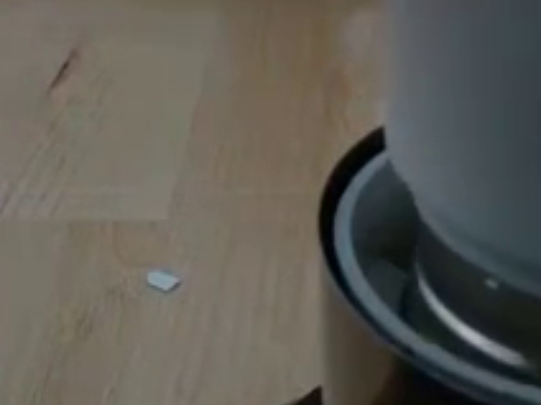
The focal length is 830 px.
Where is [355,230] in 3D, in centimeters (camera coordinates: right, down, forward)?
(0.7, 0.2, 7.0)

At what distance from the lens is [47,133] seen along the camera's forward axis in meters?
0.222

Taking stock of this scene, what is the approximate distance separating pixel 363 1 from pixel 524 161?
24.4cm

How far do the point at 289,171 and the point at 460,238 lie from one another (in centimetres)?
14.0

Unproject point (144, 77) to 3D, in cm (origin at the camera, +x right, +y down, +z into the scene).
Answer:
(-3.4, -3.4, 24.6)

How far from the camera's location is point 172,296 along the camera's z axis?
16.6 cm

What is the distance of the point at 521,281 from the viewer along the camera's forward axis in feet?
0.197

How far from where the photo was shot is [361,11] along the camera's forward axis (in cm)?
28.3

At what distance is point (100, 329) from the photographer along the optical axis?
0.523ft

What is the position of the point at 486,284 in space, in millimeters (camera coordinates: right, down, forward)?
(17, 6, 62)

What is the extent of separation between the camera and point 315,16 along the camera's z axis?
27.9cm

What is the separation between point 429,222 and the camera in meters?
0.065

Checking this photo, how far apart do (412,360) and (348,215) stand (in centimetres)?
1.6

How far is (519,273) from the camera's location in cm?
6.0

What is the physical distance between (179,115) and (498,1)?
0.592 ft

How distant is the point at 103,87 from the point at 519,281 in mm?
195

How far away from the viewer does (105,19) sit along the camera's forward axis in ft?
0.923

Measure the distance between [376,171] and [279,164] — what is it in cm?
13.1
